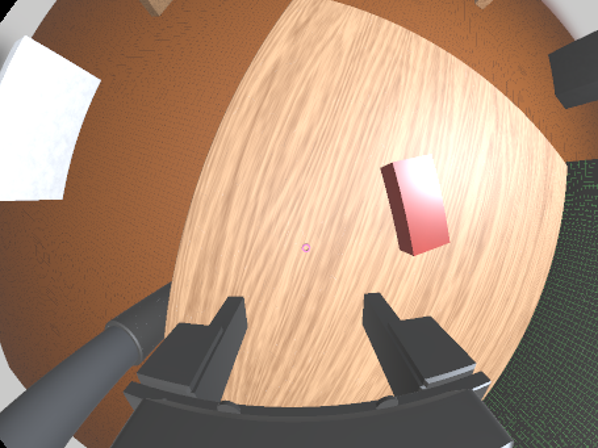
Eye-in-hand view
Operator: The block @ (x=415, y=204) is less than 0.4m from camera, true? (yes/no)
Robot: Yes.
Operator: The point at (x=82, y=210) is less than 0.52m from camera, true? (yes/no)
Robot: No.
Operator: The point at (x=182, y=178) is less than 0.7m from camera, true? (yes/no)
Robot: No.
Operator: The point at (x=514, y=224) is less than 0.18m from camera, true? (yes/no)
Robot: No.
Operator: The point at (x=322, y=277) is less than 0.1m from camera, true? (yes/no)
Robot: No.
